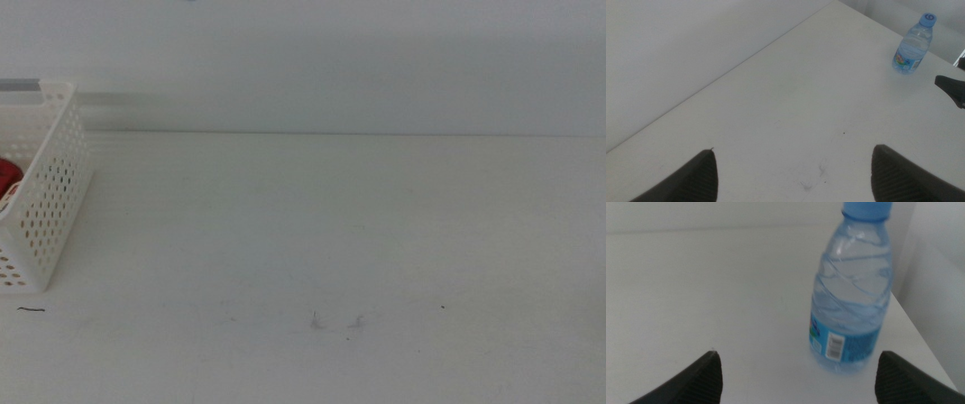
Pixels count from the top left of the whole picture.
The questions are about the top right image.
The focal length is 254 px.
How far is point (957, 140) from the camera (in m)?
0.564
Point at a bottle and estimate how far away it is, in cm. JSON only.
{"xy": [914, 45], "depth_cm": 56.8}
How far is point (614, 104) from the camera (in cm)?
52.1
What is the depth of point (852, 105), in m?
0.628
